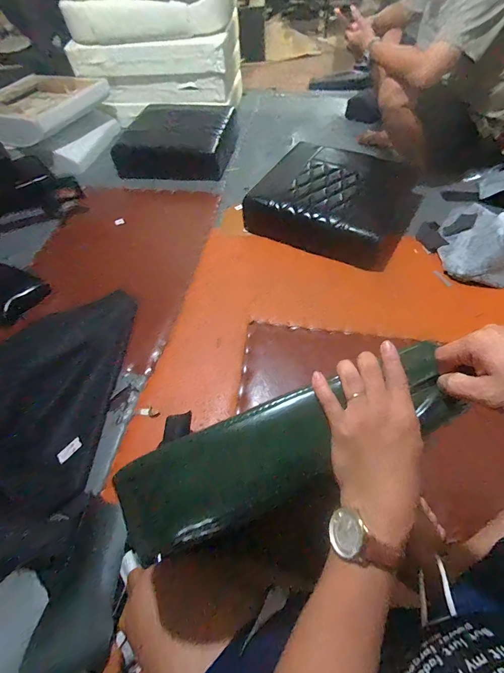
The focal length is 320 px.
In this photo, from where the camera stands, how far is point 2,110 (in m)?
1.487

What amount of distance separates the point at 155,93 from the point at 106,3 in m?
0.376

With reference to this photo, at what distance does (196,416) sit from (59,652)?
450 millimetres

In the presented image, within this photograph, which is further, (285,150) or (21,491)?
(285,150)

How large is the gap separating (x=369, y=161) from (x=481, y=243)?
55.5 centimetres

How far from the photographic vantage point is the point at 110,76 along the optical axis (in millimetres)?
1670

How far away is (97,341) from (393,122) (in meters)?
1.277

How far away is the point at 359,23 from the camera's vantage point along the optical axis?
1074 mm

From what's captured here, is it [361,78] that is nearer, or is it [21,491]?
[21,491]

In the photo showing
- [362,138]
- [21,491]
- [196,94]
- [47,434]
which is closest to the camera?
[21,491]

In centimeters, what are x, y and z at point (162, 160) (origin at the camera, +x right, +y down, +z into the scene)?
(-44.5, -86.9, 156.1)

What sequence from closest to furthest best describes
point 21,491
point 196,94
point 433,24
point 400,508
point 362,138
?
1. point 400,508
2. point 21,491
3. point 433,24
4. point 362,138
5. point 196,94

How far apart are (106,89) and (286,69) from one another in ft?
4.193

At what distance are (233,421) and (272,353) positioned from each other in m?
0.300

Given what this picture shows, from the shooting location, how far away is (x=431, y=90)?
1.080m

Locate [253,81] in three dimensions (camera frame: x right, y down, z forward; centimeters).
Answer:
(1.3, -182.5, 226.5)

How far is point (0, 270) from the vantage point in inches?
45.35

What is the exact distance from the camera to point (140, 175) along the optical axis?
61.45 inches

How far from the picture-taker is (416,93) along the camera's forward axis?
1082 millimetres

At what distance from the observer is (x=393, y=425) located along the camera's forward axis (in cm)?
30.4

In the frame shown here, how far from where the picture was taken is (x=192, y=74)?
1.635 m

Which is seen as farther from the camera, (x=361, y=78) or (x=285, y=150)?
(x=361, y=78)

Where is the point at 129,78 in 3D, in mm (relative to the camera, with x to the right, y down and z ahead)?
(-655, -1382, 1692)
